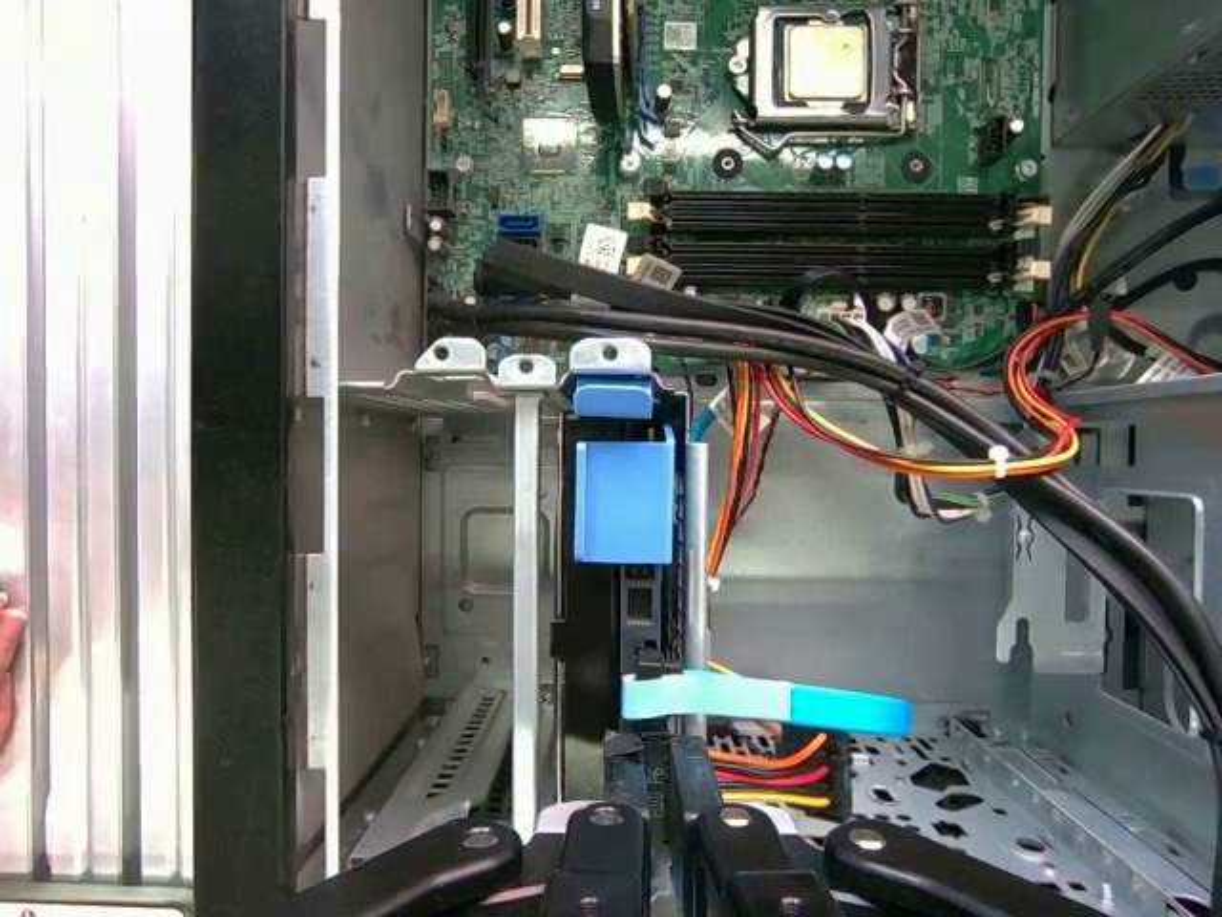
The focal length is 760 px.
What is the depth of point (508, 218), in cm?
29.8
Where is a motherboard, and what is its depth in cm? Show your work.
Pixel: (711, 148)
Endpoints: (430, 183), (1041, 183)
Size in pixels = 1041 - 430 = 611 px
Actual size ~ 24.4 cm
Distance = focal length * actual size / size in pixels = 760 * 24.4 / 611 = 30.4 cm
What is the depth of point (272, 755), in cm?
14.8
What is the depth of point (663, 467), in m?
0.162
